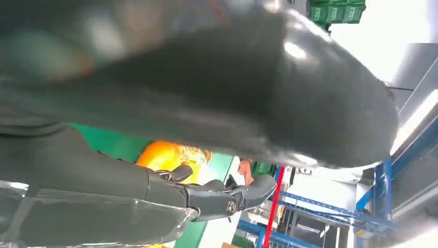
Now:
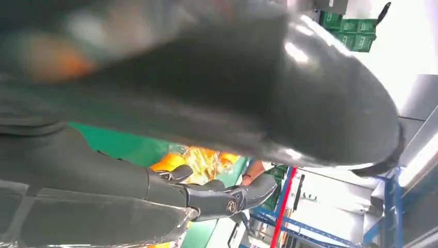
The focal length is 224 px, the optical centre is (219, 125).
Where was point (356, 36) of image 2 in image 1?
[345, 7]
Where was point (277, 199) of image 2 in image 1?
[273, 174]
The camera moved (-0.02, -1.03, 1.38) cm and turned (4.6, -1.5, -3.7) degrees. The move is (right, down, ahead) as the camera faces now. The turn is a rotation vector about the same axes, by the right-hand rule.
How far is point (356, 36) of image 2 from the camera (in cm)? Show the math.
Same point in image 1: (345, 7)
Lens distortion: small
With the camera's turn undone = (345, 7) rotated by (-4.6, 1.5, 3.7) degrees = (355, 36)
Shift in x = 355 − 356 = -1 px, too small to triangulate
Depth by eye ≈ 285.6 cm
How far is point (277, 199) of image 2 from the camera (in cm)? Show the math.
Same point in image 1: (273, 174)
Lens distortion: small
With the camera's turn undone = (273, 174) rotated by (-4.6, 1.5, 3.7) degrees = (277, 197)
Shift in y = 197 − 199 = -2 px, too small to triangulate
Depth by eye ≈ 285.4 cm
